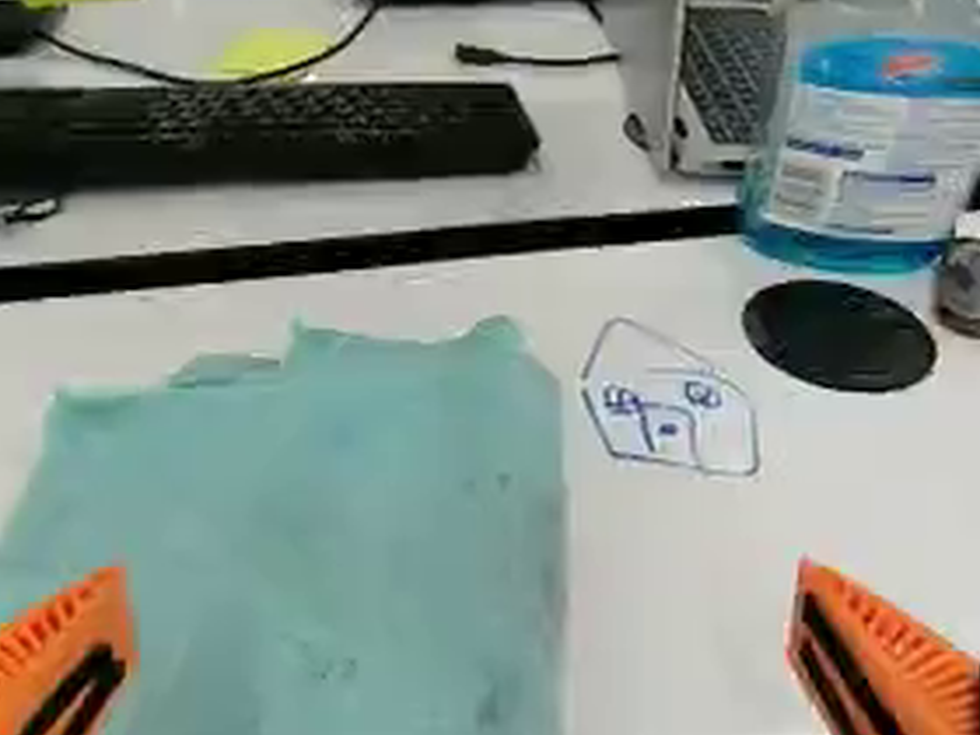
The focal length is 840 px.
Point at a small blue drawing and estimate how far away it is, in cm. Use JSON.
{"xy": [670, 400], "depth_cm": 37.8}
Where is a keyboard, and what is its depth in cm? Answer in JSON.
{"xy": [155, 134], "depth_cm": 50.5}
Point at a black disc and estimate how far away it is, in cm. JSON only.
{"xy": [841, 334], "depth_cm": 40.9}
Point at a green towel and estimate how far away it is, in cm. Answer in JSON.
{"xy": [316, 666], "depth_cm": 26.5}
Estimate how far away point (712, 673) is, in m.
0.276
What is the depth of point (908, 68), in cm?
38.0
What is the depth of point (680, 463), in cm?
35.0
